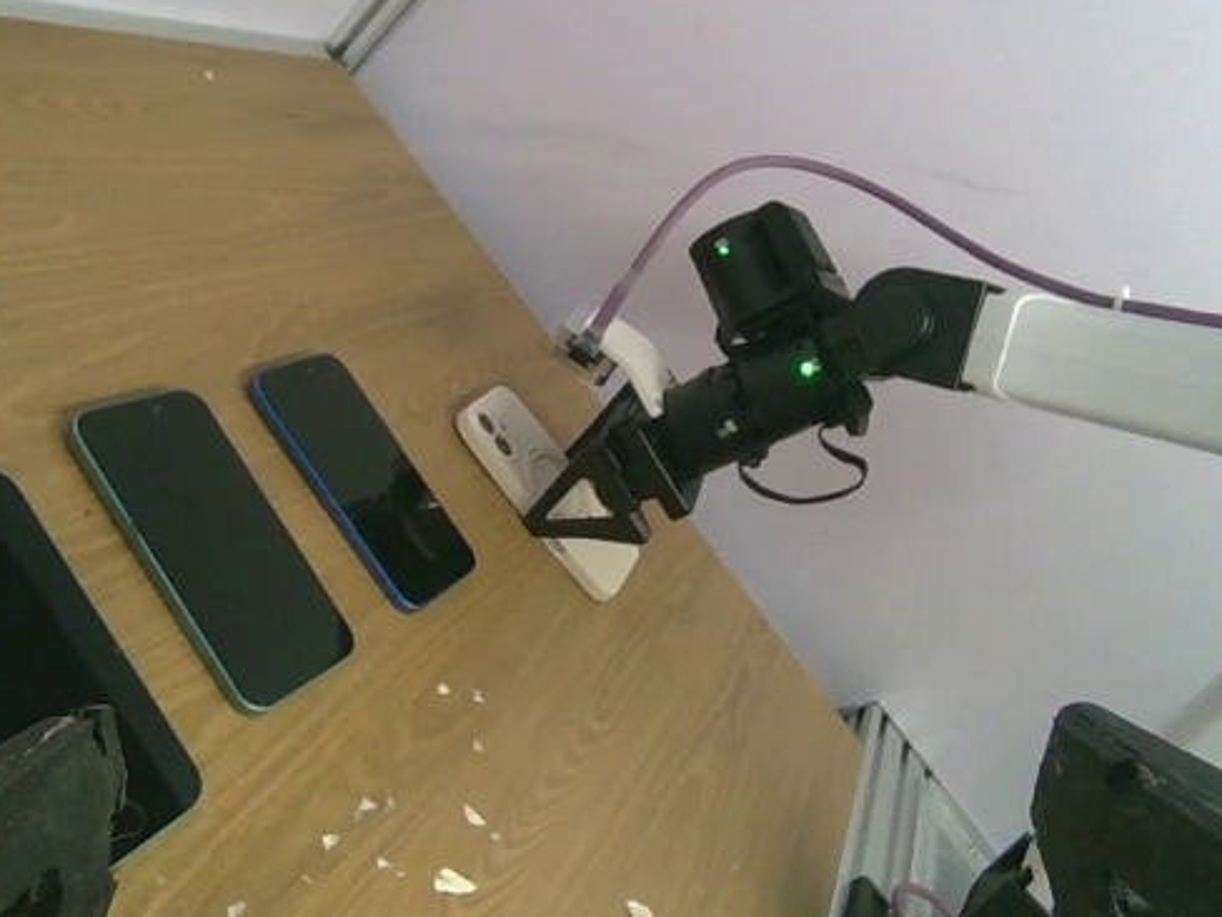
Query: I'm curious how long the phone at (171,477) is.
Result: 145 mm.
